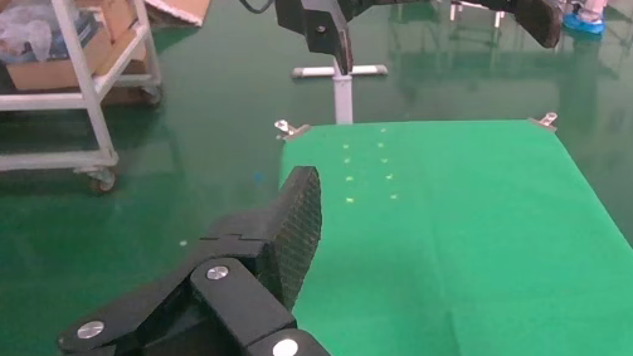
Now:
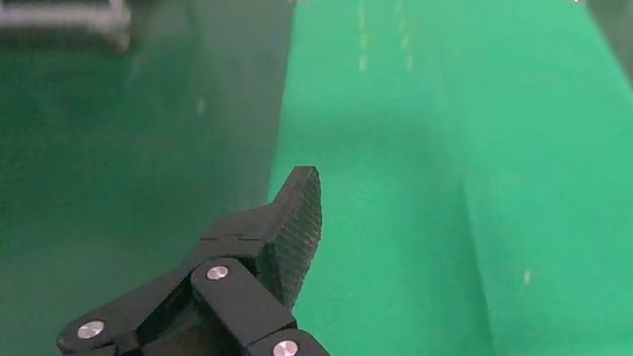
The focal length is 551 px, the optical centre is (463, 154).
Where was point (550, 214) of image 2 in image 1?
[537, 337]
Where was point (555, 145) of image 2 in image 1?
[537, 267]
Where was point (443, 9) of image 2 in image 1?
[422, 141]
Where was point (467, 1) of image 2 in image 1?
[444, 133]
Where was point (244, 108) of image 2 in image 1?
hidden
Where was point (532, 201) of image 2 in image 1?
[519, 325]
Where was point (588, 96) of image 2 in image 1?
[564, 216]
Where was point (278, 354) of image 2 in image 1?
on the gripper
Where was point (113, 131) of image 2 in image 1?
[93, 273]
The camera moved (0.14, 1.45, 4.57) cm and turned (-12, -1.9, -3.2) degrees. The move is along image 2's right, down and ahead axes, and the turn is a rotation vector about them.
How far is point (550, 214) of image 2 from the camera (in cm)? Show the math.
Match in image 1: (537, 337)
Lens distortion: small
Without the rotation = (537, 337) rotated by (12, 1.9, 3.2) degrees = (545, 220)
Disparity in y = 220 - 214 = 6 px, too small to triangulate
Depth by eye ~ 72.8 cm
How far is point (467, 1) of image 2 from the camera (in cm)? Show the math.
Match in image 1: (444, 133)
Lens distortion: small
Without the rotation = (444, 133) rotated by (12, 1.9, 3.2) degrees = (467, 14)
Disparity in y = 14 - 1 = 13 px
Pixels from centre = 14 - 154 = -140 px
Depth = (focal length * move down - pixels from centre * move ahead) / disparity = (551 * 1.45 - (-140) * 4.57) / 13 = (798.95 - (-639.8)) / 13 = 1438.75 / 13 = 110.7 cm
